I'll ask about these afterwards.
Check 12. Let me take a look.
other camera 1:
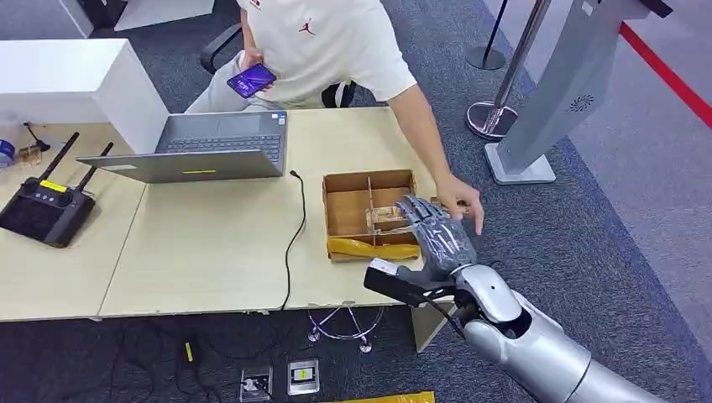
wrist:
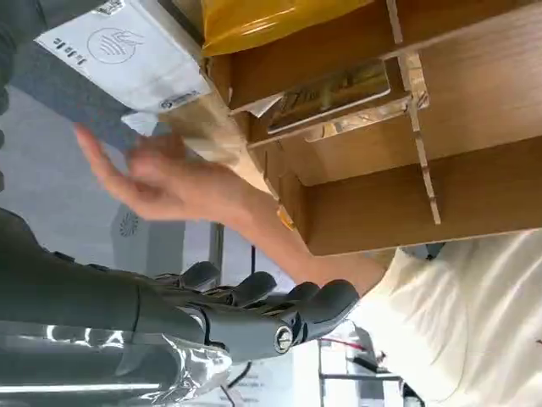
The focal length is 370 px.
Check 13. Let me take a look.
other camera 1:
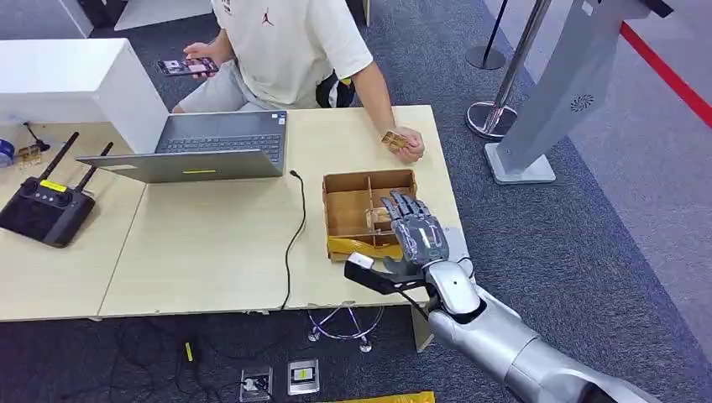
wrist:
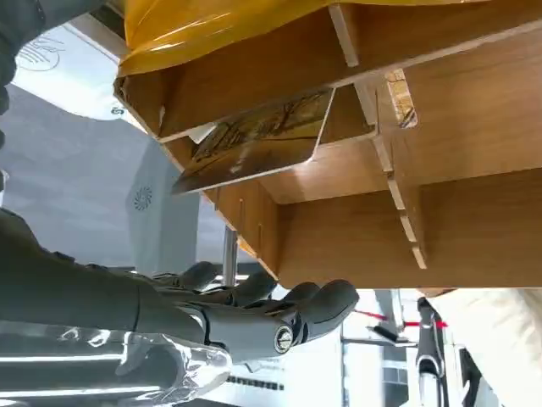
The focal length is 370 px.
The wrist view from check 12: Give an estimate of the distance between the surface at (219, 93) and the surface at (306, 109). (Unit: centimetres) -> 7
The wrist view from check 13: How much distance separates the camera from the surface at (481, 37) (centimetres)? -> 11
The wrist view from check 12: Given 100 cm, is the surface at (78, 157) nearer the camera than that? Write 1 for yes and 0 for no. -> 0
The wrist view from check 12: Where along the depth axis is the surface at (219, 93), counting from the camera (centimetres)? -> 21
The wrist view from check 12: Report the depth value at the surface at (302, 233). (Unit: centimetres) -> 29
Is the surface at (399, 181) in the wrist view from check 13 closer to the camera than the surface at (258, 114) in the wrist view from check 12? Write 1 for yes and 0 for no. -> 1
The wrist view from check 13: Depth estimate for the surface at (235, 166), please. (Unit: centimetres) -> 12
